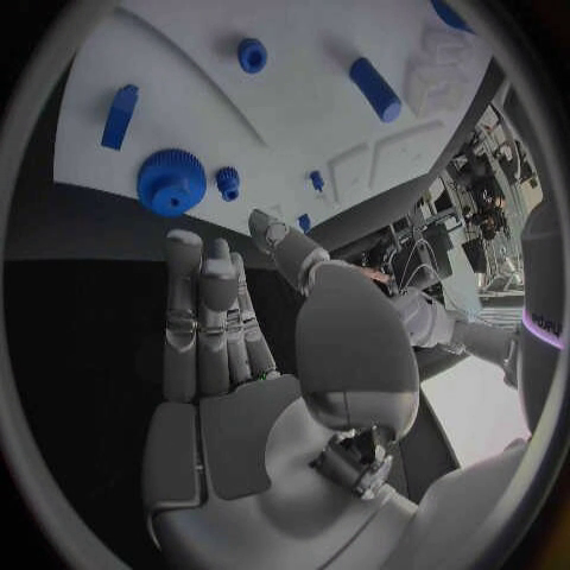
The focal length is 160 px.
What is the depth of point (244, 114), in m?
0.087
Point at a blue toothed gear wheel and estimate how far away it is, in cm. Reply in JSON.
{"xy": [171, 181], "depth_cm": 9.3}
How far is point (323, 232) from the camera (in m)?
0.438
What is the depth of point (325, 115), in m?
0.104
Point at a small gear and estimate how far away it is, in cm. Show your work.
Pixel: (227, 181)
Edges: (227, 166), (227, 201)
Size in pixels = 201 - 166 = 35 px
Physical size: about 2.7 cm
Distance from the camera = focal length * physical size / size in pixels = 160 * 2.7 / 35 = 12.3 cm
